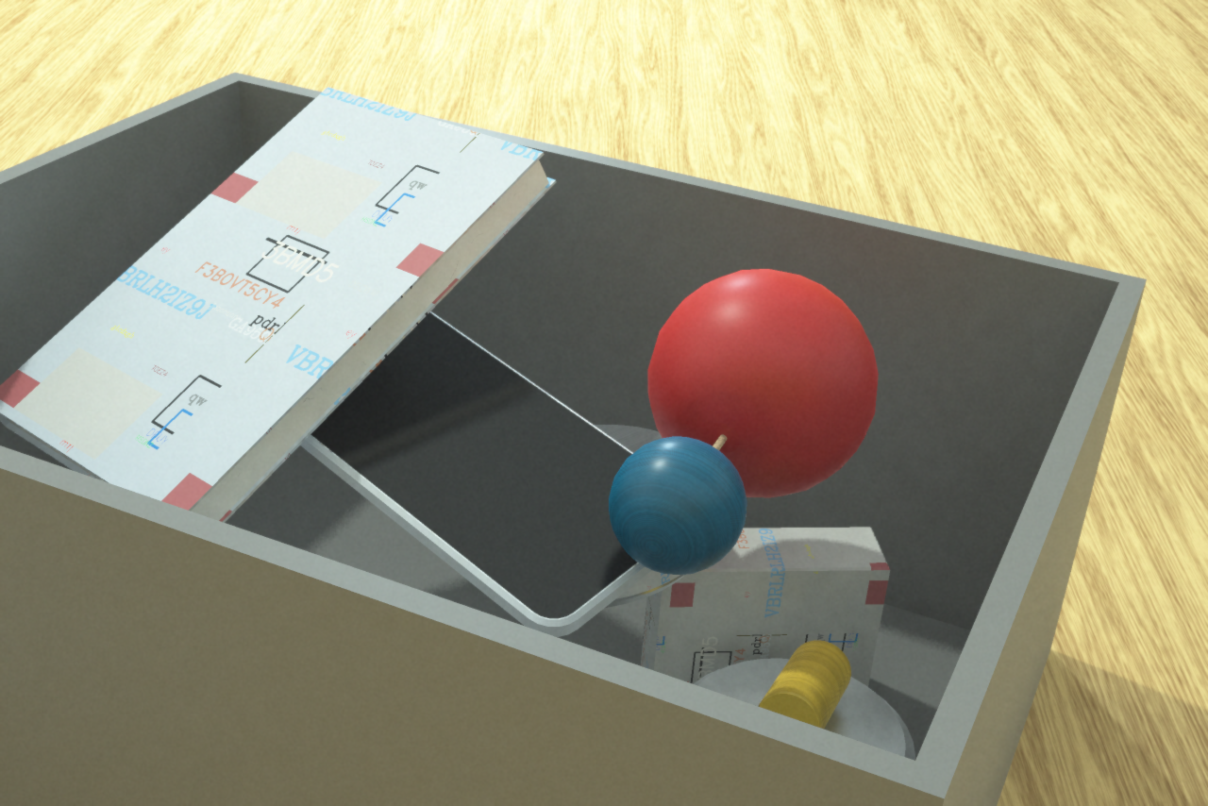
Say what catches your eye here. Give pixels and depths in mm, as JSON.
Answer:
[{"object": "phone", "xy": [486, 476], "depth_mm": 521}, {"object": "box", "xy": [771, 602], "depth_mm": 576}]

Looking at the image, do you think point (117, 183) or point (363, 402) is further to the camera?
point (117, 183)

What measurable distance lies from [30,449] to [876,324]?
0.341 metres

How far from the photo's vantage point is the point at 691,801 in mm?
362

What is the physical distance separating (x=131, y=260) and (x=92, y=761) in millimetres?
266

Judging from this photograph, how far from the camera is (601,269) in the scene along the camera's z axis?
658 millimetres

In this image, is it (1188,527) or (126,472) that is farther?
(1188,527)

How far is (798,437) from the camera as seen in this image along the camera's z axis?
1.664ft

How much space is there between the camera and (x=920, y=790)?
1.089ft

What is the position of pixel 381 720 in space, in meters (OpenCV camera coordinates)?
(-0.056, 0.080, 0.395)

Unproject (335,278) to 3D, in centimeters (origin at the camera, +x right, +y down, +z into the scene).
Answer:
(-9.3, -4.3, 54.8)

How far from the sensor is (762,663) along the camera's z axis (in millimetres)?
574

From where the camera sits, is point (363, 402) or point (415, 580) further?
point (415, 580)

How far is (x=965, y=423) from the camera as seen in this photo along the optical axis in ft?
2.024

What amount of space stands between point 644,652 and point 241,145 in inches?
11.63

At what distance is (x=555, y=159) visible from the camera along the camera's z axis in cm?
64.4

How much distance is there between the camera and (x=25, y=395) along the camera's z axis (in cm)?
56.0

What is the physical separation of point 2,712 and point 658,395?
0.741 feet
